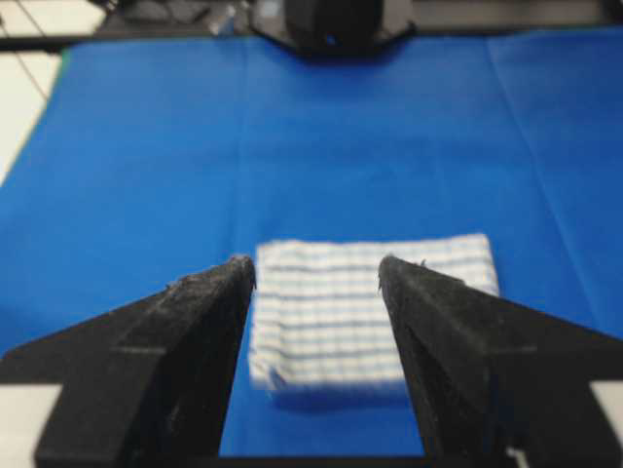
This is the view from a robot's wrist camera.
Give the depth of the spot at pixel (382, 329) relative to the camera.
17.9 inches
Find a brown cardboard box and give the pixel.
No brown cardboard box in view, so I can't say.
does the spot at pixel (517, 175) exceed 9 inches in distance from the camera
Return a boolean.
true
What is the depth value of the towel seen at (331, 312)?
18.4 inches
